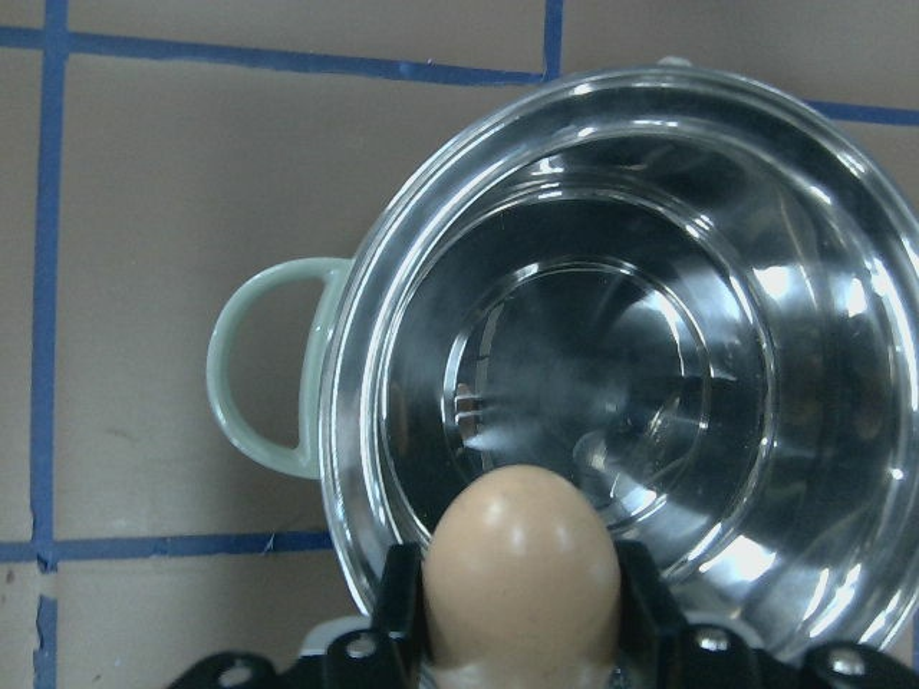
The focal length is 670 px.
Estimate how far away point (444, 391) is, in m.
0.301
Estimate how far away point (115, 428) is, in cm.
31.8
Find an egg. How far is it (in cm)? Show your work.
Pixel: (521, 580)
Opposite edges: (422, 577), (619, 577)
Span in the image = 619 - 422 = 197 px
Actual span ≈ 4.1 cm
Distance = focal length * actual span / span in the image = 670 * 4.1 / 197 = 13.9 cm
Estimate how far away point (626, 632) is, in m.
0.143
